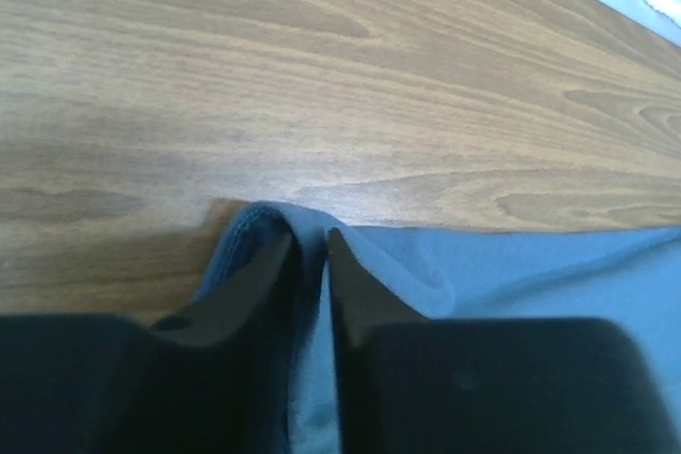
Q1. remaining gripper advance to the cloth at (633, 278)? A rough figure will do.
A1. 52 millimetres

